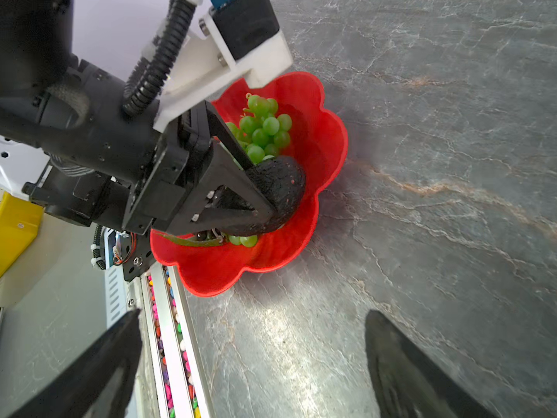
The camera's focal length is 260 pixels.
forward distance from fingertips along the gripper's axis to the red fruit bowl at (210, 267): 143 millimetres
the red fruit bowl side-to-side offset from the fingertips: 40 millimetres to the left
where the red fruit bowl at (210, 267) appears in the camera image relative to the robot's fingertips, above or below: above
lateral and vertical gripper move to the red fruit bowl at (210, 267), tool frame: 40 millimetres to the left, 115 millimetres down
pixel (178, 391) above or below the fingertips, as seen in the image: below
